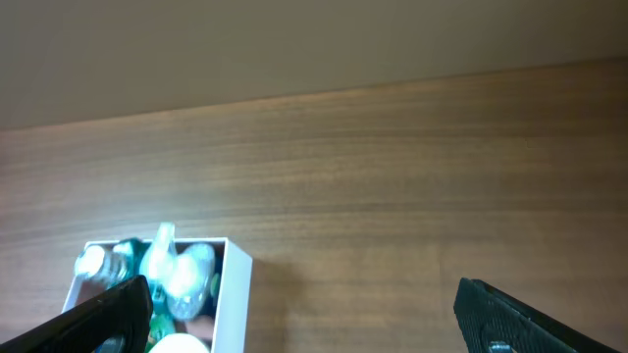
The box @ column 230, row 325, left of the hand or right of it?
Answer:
left
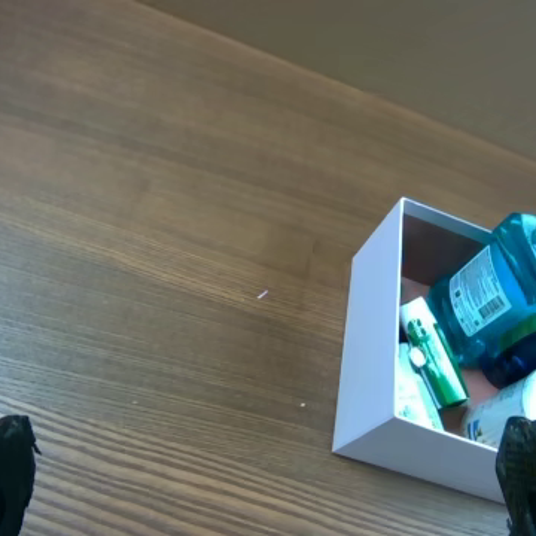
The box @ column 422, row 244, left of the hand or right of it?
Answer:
right
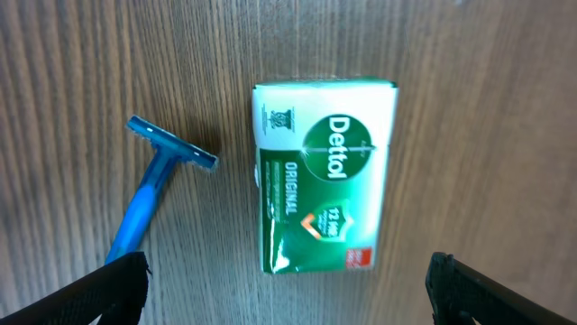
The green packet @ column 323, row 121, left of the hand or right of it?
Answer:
right
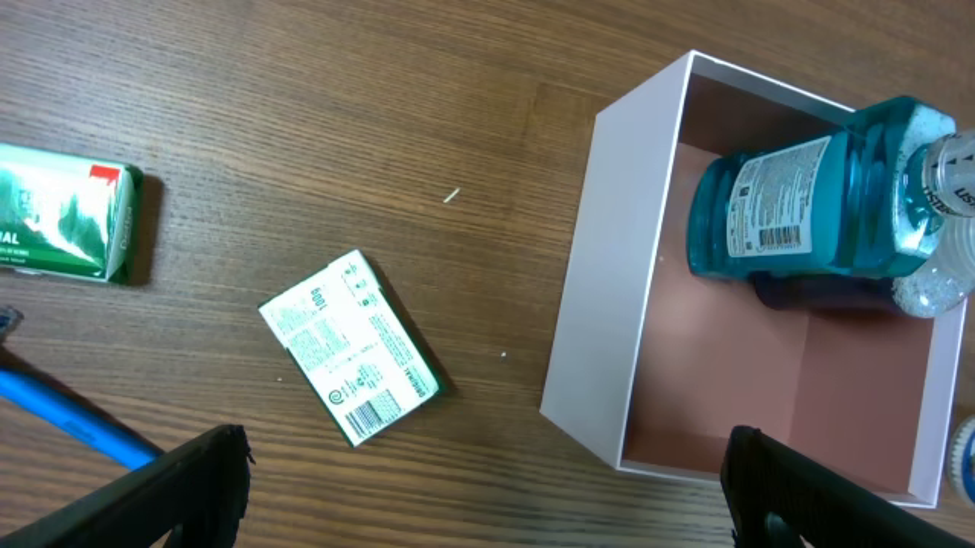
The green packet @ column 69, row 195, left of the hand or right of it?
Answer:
left
